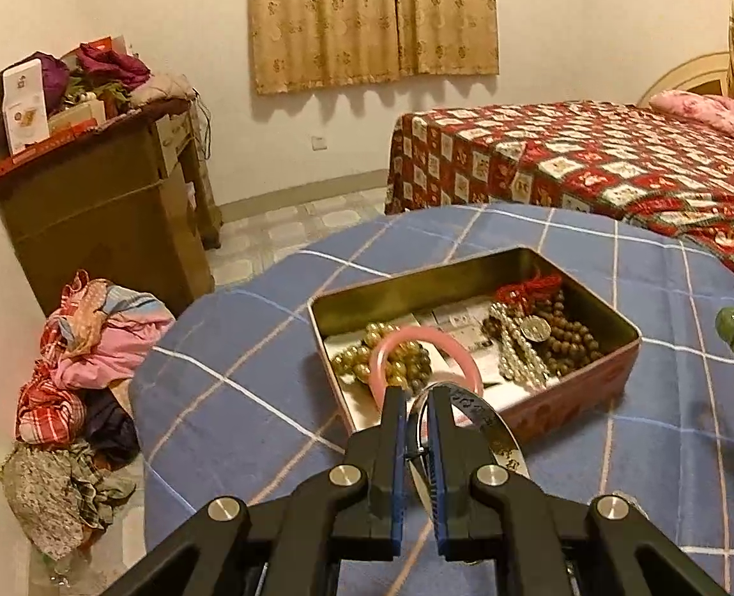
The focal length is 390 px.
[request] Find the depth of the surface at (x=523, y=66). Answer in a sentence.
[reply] I'd say 222.5 cm.
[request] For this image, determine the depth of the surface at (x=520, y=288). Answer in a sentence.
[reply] The camera is 29.4 cm from the surface at (x=520, y=288).
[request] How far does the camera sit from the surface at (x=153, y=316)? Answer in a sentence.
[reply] The depth is 104.1 cm.
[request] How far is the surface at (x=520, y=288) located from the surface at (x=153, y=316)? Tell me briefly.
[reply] About 106.3 cm, straight-line.
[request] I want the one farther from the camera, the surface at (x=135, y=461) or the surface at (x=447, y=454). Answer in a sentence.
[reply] That's the surface at (x=135, y=461).
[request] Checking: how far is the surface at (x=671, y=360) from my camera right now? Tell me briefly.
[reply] Somewhere near 24.7 cm.
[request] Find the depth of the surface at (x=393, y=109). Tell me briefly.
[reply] 221.9 cm.
